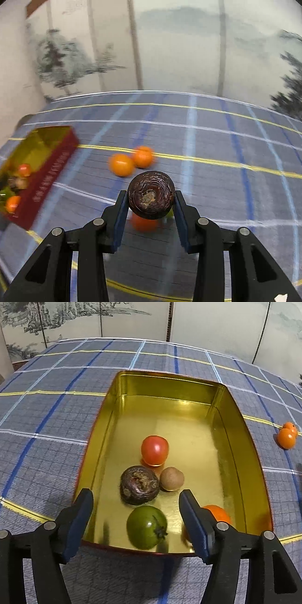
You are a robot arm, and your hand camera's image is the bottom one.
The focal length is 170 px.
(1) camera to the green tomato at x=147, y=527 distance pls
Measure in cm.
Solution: 12.2 cm.
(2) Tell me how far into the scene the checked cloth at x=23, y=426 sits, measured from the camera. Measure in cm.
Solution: 23.7 cm.
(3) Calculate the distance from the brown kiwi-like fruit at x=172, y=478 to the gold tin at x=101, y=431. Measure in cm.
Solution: 9.7 cm.
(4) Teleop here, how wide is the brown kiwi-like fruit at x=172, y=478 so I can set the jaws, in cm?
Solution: 2.5 cm.
